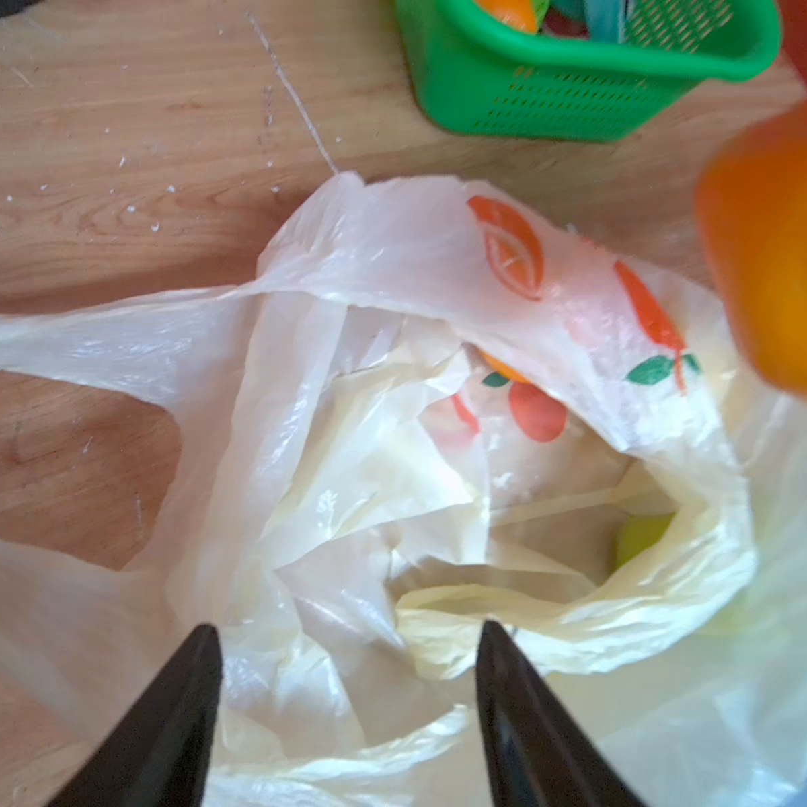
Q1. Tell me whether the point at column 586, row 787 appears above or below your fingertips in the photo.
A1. below

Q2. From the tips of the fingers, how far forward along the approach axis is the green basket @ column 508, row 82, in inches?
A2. 10.9

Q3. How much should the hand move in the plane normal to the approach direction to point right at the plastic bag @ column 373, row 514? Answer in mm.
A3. right: 16, down: 67

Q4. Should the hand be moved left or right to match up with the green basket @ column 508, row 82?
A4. right

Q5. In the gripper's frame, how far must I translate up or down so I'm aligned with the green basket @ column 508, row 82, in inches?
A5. up: 4.8

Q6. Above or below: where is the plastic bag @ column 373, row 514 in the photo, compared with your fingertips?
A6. above

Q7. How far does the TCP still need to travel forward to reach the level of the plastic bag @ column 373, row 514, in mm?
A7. 116

